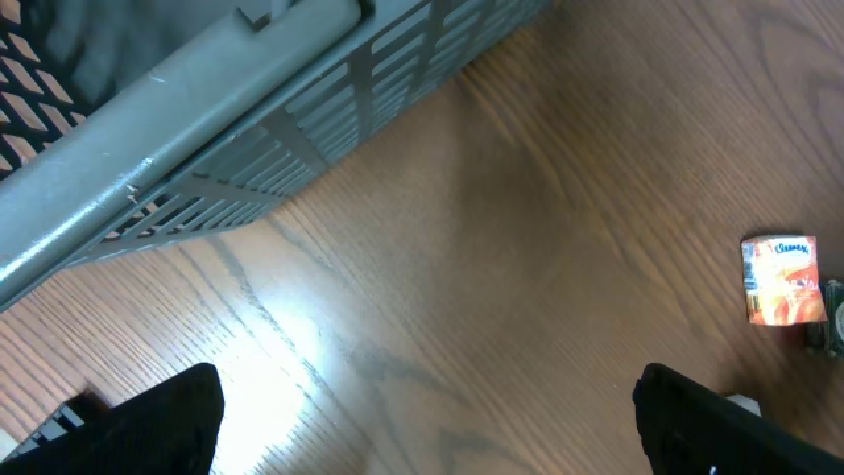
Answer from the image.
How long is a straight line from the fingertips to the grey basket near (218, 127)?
Estimated at 87 mm.
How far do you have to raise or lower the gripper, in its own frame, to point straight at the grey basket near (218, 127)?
Go 49 mm up.
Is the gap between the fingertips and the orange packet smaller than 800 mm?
yep
